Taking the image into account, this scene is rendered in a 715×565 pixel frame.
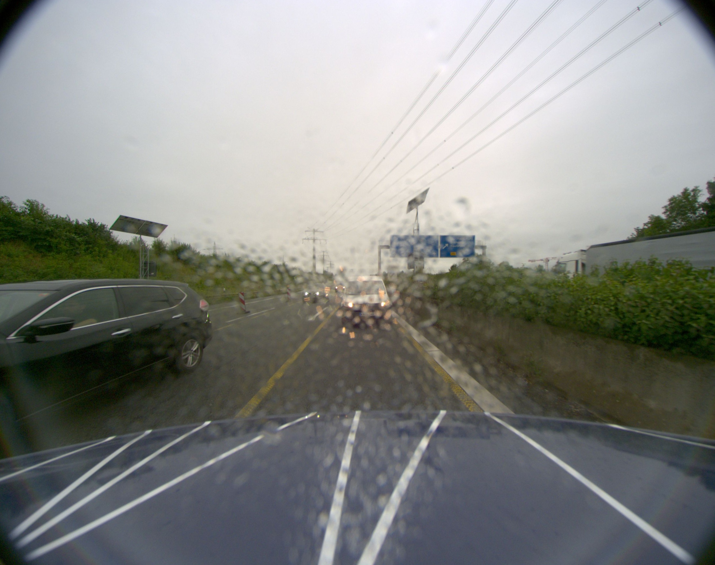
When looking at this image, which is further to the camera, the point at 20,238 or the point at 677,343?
the point at 20,238

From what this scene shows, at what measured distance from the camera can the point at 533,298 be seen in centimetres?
401

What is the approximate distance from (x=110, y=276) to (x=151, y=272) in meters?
2.58

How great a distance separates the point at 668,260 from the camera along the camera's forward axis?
12.1m

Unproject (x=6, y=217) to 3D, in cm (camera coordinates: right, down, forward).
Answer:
(-2305, -444, 1643)

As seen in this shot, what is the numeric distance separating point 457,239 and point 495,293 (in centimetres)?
4573

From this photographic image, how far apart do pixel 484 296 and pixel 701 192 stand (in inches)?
1484

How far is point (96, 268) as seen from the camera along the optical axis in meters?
19.2

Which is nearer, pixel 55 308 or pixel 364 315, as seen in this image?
pixel 55 308

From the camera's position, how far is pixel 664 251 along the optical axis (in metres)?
12.2

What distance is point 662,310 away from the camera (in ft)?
7.87

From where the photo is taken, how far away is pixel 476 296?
5.59m

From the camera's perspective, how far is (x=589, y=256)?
1642 cm

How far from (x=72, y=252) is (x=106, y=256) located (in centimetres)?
260

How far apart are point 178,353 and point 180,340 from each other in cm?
22

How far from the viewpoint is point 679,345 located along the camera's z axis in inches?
85.5

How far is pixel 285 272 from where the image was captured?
7417cm

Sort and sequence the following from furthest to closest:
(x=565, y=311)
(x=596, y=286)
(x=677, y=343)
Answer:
1. (x=596, y=286)
2. (x=565, y=311)
3. (x=677, y=343)

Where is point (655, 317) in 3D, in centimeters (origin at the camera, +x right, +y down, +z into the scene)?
(283, 31, 240)

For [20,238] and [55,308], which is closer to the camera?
[55,308]

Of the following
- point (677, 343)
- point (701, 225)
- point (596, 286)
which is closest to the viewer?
point (677, 343)

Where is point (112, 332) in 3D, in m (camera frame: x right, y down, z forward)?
(-3.16, 0.60, 3.23)

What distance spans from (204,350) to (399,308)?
1184 cm
